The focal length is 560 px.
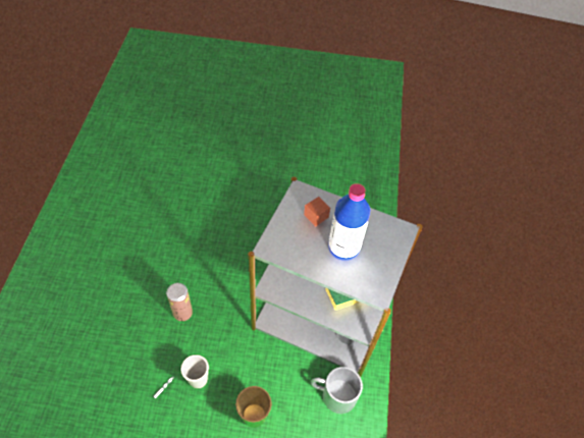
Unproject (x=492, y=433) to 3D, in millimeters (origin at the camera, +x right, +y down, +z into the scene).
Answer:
(804, 860, 2252)

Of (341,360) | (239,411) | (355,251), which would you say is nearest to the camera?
(355,251)

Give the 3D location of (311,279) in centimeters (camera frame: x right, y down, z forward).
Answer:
(4.1, 12.8, 117.8)

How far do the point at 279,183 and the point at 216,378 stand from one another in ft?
2.179

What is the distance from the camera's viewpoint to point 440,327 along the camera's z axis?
249.8cm

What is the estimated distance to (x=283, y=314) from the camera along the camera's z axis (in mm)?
1552

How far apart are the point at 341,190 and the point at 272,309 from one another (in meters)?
0.481

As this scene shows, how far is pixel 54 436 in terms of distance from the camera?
53.37 inches

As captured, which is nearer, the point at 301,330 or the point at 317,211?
the point at 317,211

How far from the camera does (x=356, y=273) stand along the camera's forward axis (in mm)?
1188

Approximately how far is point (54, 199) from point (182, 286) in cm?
60.2

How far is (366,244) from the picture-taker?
1.229m

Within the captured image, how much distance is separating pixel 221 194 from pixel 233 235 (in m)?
0.165

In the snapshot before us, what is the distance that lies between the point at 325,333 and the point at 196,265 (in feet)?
1.406

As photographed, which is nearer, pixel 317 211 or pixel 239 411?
pixel 317 211

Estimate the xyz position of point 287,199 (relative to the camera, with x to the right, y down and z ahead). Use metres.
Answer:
(-0.010, -0.046, 1.289)

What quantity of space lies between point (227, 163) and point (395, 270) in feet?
2.780

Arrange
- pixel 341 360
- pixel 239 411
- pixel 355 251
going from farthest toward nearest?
pixel 341 360
pixel 239 411
pixel 355 251

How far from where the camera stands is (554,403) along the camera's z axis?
2330 mm

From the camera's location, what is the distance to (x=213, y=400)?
55.98 inches

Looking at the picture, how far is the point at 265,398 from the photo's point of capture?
1360 millimetres

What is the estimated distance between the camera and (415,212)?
9.333ft
